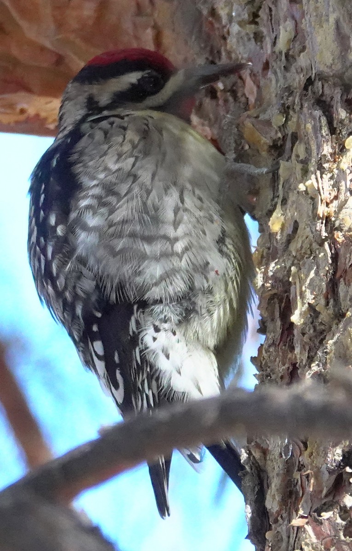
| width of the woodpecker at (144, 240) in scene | 8.0 centimeters |
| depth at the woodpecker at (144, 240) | 34.6 centimeters |
